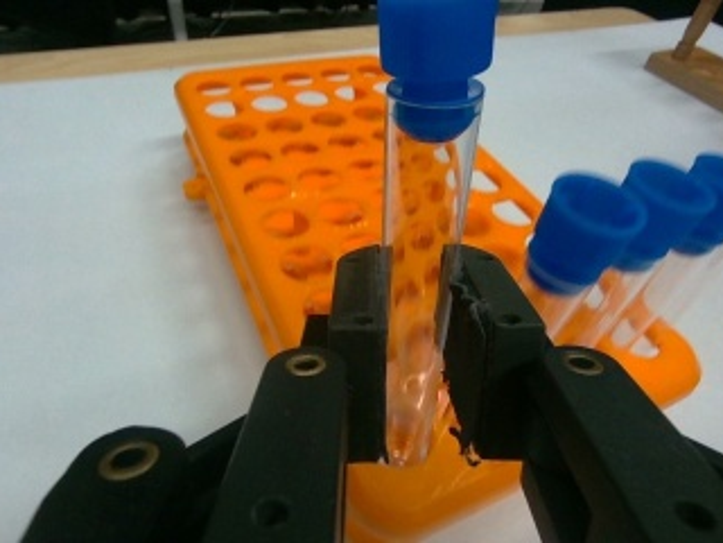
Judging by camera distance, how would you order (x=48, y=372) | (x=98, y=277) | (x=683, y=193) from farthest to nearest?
(x=98, y=277)
(x=48, y=372)
(x=683, y=193)

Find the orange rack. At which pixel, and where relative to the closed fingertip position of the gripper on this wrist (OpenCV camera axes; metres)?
(312, 170), offset (-0.032, -0.051, 0.098)

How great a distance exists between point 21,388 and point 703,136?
1.484 ft

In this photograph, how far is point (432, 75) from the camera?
6.1 cm

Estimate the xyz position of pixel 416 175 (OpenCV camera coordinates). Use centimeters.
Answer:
(0.8, -1.3, 6.9)

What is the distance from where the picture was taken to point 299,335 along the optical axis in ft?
0.49

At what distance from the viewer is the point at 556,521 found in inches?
2.59

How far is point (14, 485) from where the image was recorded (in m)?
0.16

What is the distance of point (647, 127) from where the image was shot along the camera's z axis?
0.37 meters

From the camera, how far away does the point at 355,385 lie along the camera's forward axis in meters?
0.08

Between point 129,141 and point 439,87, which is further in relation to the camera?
point 129,141

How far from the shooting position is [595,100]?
393 millimetres

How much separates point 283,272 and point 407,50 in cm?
11.4

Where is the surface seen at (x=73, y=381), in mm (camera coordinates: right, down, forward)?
(-108, 41, 185)

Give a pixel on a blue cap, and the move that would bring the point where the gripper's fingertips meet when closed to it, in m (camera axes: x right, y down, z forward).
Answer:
(437, 48), offset (-0.002, -0.035, -0.054)

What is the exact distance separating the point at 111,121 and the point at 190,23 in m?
1.89

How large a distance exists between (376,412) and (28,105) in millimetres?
343

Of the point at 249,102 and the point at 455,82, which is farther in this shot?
the point at 249,102

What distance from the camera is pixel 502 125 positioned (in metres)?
0.35
